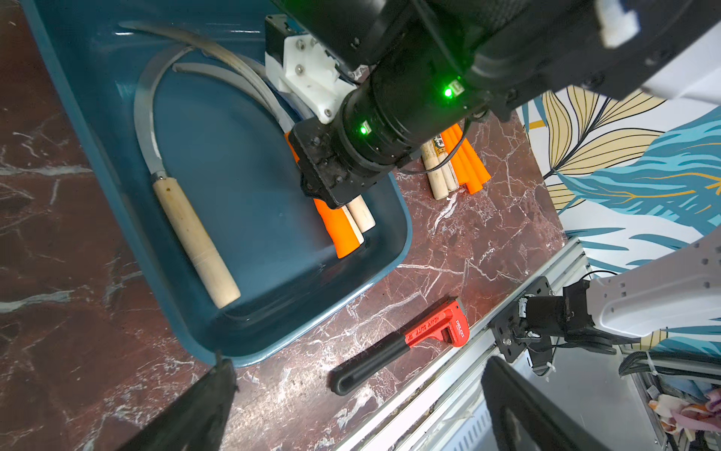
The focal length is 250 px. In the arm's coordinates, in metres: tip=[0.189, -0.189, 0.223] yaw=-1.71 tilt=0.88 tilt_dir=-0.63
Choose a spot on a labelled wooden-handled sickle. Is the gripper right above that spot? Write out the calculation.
Labelled wooden-handled sickle: pixel (199, 246)
Going straight down, the gripper lands at: (267, 327)
Offset right in the picture ≈ -0.067 m
Offset up in the picture ≈ 0.069 m
Picture right, in the arm's axes = (cos(yaw), sin(yaw)) = (cos(-1.71), sin(-1.71)) = (-0.139, -0.990)
Picture up, in the arm's axes = (-sin(yaw), cos(yaw)) = (0.990, -0.139)
Move = offset right · picture right + offset up · picture up = -0.067 · (-0.139, -0.990) + 0.069 · (0.990, -0.139) = (0.078, 0.057) m
Target = tip + move = (0.189, -0.189) + (0.078, 0.057) = (0.267, -0.132) m
Distance to move = √(0.078² + 0.057²) = 0.097 m
Lined up (within 0.02 m)? 0.097 ≥ 0.02, so no
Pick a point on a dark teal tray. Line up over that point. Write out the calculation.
Dark teal tray: pixel (221, 141)
Going straight down, the gripper lands at: (267, 327)
Offset right in the picture ≈ -0.063 m
Offset up in the picture ≈ 0.186 m
Picture right, in the arm's axes = (cos(yaw), sin(yaw)) = (cos(-1.71), sin(-1.71)) = (-0.139, -0.990)
Picture up, in the arm's axes = (-sin(yaw), cos(yaw)) = (0.990, -0.139)
Move = offset right · picture right + offset up · picture up = -0.063 · (-0.139, -0.990) + 0.186 · (0.990, -0.139) = (0.193, 0.037) m
Target = tip + move = (0.189, -0.189) + (0.193, 0.037) = (0.382, -0.152) m
Distance to move = √(0.193² + 0.037²) = 0.197 m
Lined up before moving (within 0.02 m)? 0.197 ≥ 0.02, so no
